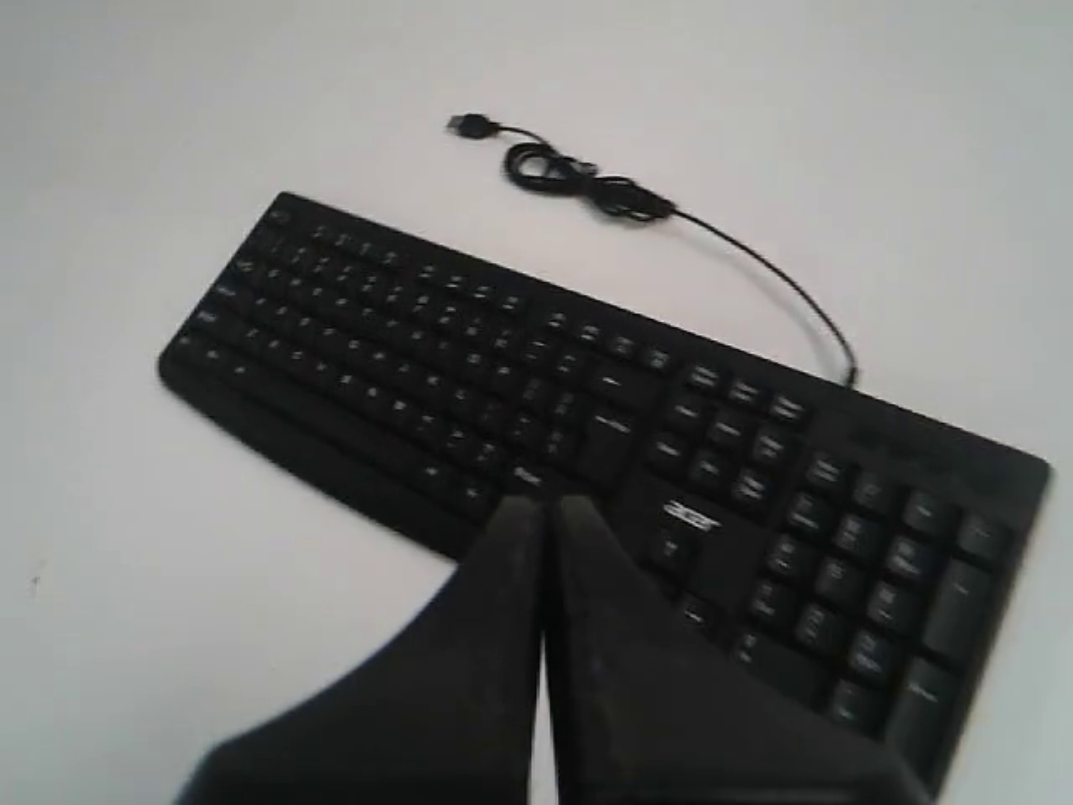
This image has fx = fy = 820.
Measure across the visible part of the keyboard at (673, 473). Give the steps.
True size: about 43.9 cm
Edge pixels: (230, 261), (997, 629)
Size in the image = sqrt((997 - 230)^2 + (629 - 261)^2) = 851 px
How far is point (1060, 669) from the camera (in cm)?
29.9
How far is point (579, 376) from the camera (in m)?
0.39
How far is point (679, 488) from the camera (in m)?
0.35
